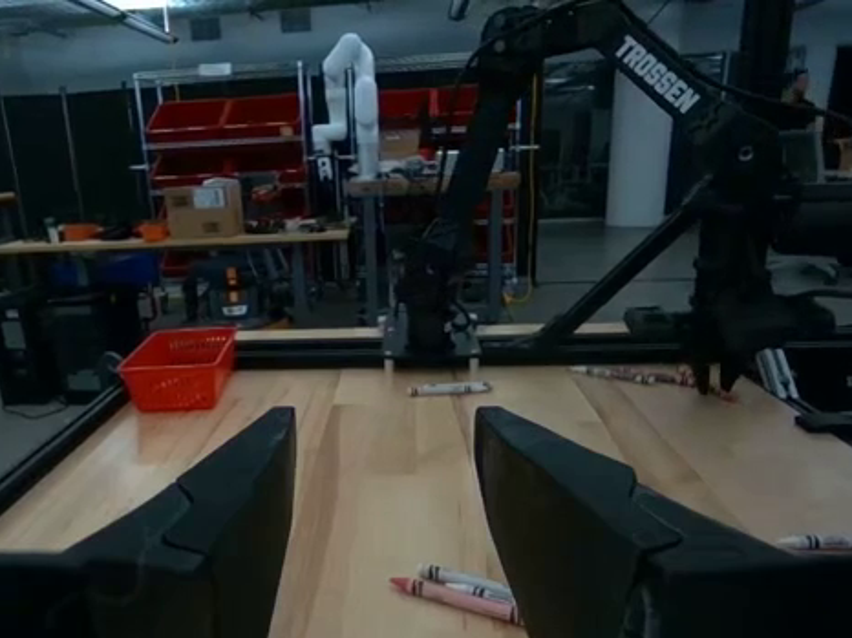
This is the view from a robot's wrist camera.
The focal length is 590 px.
Question: In the gripper's camera frame: up or down to point at the pink crayon?
[1] down
[2] up
Answer: [1] down

Question: Would the gripper have to move left or right to meet the pink crayon?
[1] left
[2] right
Answer: [2] right

Question: How far should I advance the hand so its fingertips are level with the pink crayon?
[1] 26.3 inches
[2] 6.9 inches
[3] 16.9 inches
[4] 10.8 inches
Answer: [2] 6.9 inches

